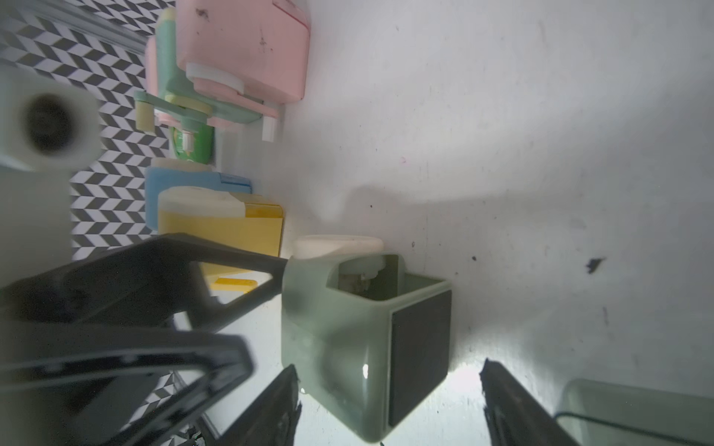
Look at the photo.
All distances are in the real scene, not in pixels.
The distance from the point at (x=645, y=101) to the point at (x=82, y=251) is 31.9 in.
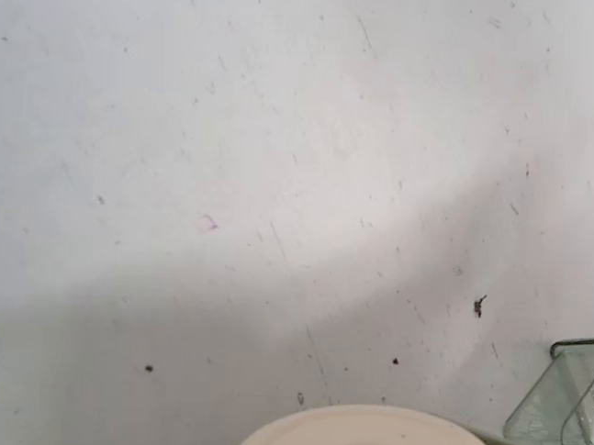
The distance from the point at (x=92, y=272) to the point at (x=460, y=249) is 5.3 in.
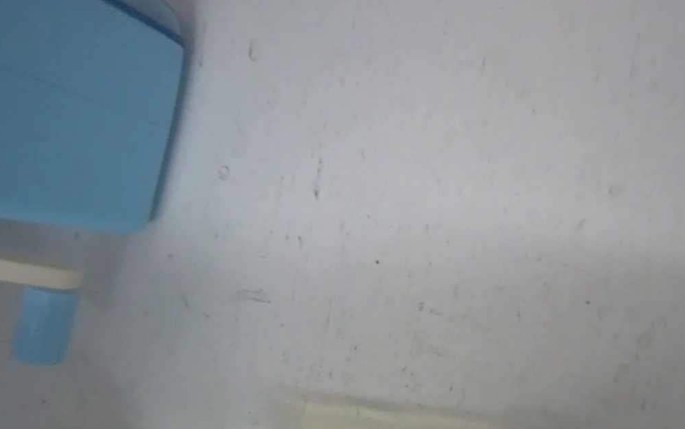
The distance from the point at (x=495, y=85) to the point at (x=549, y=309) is 1.8 in.
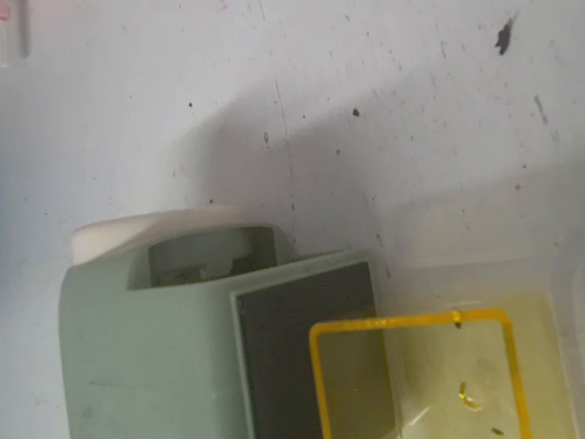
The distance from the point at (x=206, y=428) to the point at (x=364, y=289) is 2.0 in.
